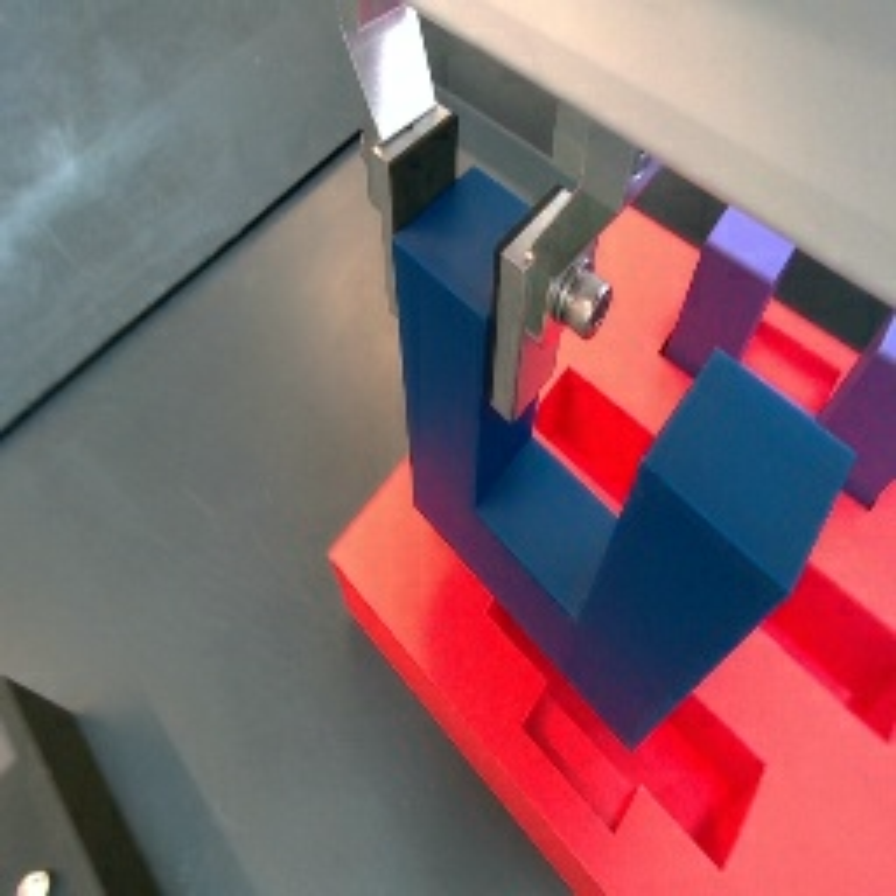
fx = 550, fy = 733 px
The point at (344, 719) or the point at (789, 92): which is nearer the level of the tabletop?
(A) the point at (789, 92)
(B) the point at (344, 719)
B
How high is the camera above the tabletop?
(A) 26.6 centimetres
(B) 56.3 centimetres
A
